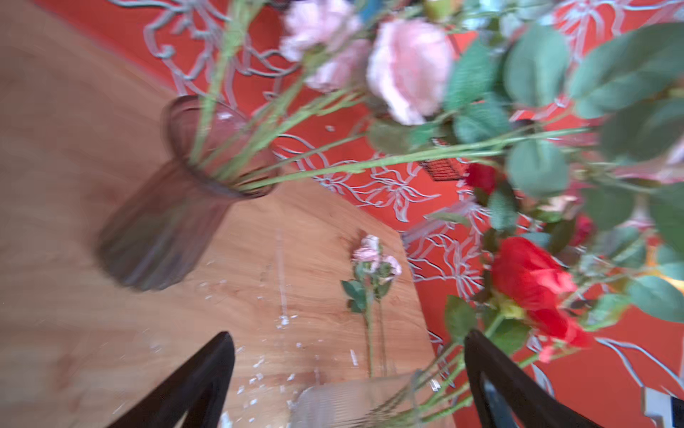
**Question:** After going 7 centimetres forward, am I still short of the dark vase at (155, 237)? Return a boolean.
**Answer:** True

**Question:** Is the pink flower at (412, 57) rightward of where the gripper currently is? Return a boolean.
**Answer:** True

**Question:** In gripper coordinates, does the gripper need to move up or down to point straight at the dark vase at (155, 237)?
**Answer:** For pointing at the dark vase at (155, 237), the required vertical shift in the tool frame is down.

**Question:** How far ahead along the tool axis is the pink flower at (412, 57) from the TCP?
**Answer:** The forward offset of the pink flower at (412, 57) from the gripper's fingertips along the tool axis is 121 millimetres.

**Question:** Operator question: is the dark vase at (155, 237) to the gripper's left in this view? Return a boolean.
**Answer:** True

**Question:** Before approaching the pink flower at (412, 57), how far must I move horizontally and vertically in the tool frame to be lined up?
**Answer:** The sideways and vertical offset from the gripper's axis to the pink flower at (412, 57) is 45 millimetres to the right and 99 millimetres up.

